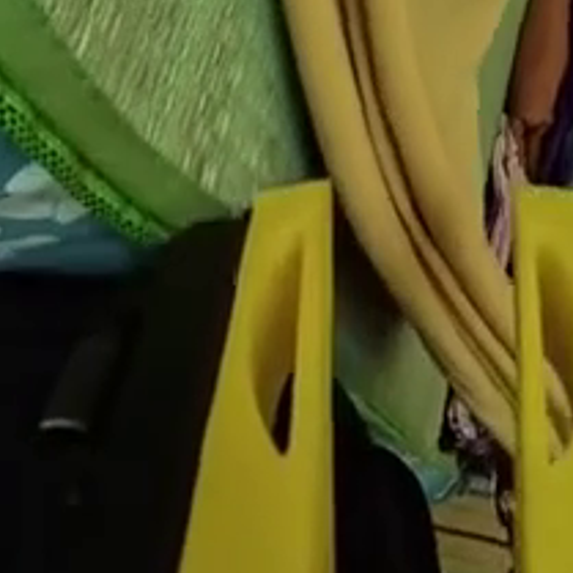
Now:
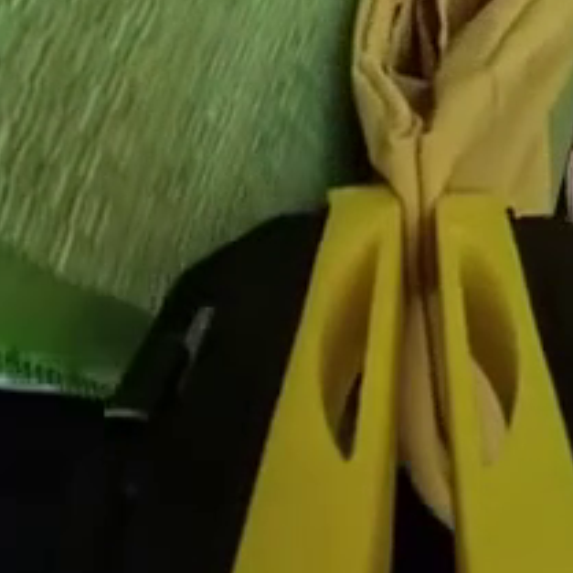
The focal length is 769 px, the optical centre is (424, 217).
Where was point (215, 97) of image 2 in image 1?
out of view
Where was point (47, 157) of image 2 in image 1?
out of view
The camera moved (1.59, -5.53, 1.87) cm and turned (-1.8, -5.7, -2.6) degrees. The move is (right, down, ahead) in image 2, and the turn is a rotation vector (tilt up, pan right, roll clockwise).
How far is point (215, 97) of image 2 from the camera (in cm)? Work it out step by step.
In image 1: out of view, so can't triangulate
Depth ≈ 21.1 cm
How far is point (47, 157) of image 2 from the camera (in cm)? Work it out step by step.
In image 1: out of view, so can't triangulate
Depth ≈ 14.6 cm
